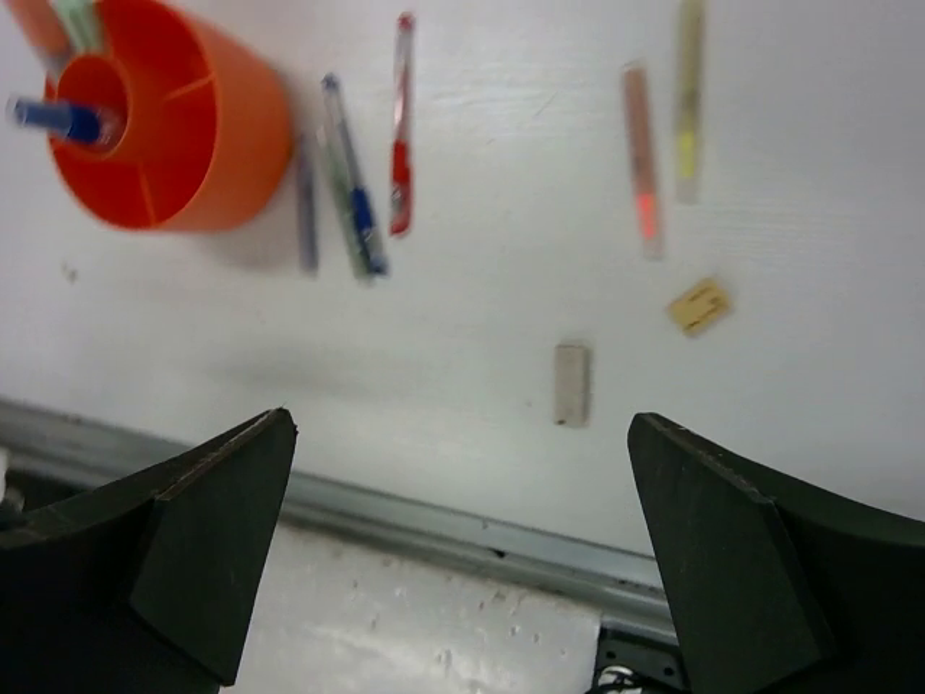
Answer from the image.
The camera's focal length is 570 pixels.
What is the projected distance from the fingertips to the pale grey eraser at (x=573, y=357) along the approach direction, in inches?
The pale grey eraser at (x=573, y=357): 6.3 inches.
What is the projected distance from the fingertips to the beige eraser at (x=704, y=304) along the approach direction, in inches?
The beige eraser at (x=704, y=304): 6.5 inches.
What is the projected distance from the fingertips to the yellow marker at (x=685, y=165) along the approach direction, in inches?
The yellow marker at (x=685, y=165): 9.0 inches.
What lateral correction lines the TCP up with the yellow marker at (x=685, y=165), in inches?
Close to 5.4 inches right.
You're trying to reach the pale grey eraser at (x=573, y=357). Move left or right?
right
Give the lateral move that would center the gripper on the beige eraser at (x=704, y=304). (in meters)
0.150 meters right, approximately.
